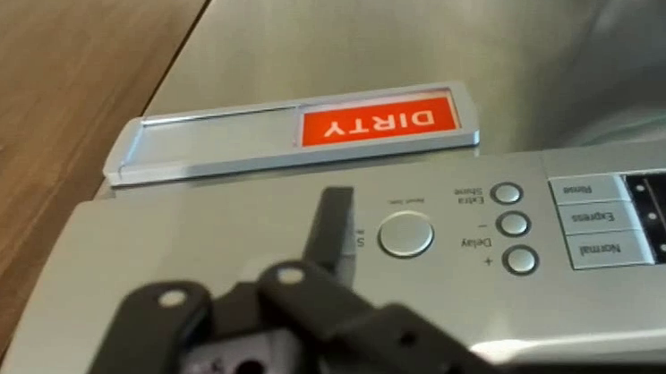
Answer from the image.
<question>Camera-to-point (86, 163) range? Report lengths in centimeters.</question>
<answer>36.5 cm</answer>
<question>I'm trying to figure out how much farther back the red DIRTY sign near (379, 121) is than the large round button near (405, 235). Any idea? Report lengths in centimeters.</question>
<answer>7.3 cm</answer>
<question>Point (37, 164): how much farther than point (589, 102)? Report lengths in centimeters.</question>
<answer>5.6 cm</answer>
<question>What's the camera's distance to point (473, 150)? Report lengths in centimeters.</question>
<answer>30.0 cm</answer>
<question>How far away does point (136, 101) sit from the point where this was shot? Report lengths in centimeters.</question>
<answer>41.2 cm</answer>
